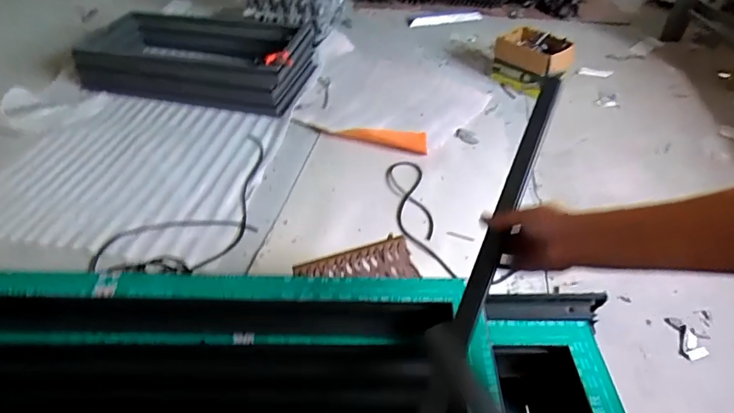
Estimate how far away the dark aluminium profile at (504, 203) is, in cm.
60.1
